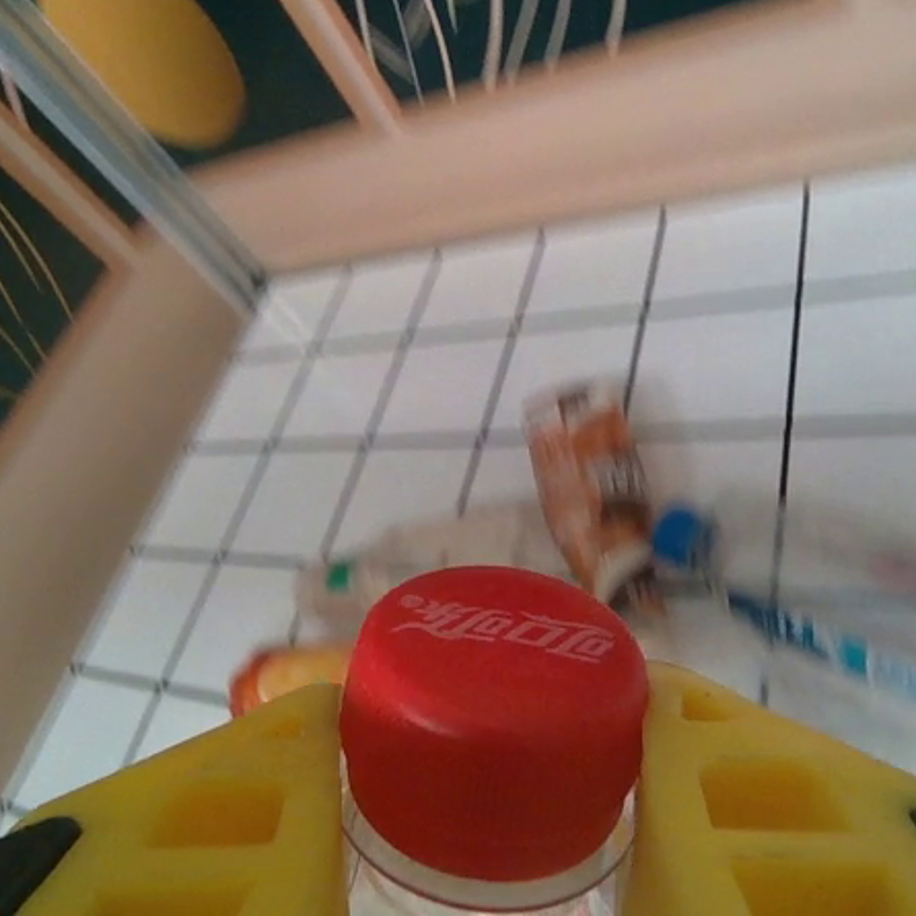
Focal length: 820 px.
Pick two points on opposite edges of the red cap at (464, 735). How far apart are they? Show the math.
True size ≈ 2.9 cm
Edges: (340, 724), (644, 753)
Size in pixels = sqrt((644 - 340)^2 + (753 - 724)^2) = 305 px
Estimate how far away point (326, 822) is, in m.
0.066
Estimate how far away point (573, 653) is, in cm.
7.8
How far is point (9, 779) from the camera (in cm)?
58.4
